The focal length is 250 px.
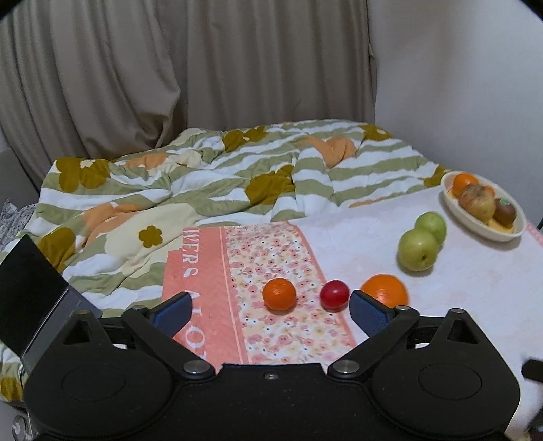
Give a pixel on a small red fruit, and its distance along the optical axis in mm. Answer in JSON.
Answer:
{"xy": [335, 294], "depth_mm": 257}

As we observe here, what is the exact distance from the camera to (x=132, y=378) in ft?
0.165

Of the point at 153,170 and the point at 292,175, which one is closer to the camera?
the point at 292,175

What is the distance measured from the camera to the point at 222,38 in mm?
984

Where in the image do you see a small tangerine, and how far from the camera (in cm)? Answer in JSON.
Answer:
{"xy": [279, 294], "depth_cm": 25.9}

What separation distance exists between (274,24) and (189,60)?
471mm

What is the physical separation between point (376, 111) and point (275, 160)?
2.893ft

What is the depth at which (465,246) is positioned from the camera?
12.30 inches

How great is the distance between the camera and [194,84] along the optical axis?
1.085 metres

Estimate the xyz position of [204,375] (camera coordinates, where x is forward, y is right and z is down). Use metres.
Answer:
(0.059, -0.018, 0.037)

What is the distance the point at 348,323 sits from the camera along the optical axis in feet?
0.830

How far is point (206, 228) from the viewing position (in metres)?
0.406

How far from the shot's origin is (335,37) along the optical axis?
3.549ft

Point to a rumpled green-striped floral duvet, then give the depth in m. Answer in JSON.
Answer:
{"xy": [203, 183], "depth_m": 0.819}

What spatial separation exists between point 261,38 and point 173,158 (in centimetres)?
79.6

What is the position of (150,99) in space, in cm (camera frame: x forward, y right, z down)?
(97.3, -57.7, -65.0)

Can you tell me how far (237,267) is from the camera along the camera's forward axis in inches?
12.69

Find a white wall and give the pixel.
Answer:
(475, 84)

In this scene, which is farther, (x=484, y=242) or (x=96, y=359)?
(x=484, y=242)

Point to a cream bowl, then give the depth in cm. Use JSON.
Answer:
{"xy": [475, 222], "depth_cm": 30.4}

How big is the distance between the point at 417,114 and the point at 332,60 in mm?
591

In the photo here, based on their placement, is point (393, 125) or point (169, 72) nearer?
point (169, 72)
